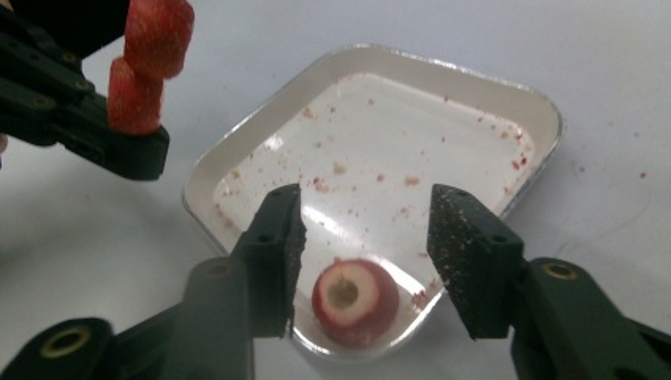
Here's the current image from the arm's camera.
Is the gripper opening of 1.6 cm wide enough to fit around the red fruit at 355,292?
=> Nope
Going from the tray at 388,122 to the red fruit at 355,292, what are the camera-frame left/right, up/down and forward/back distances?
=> 2.3 cm to the left, 7.4 cm down, 7.3 cm back
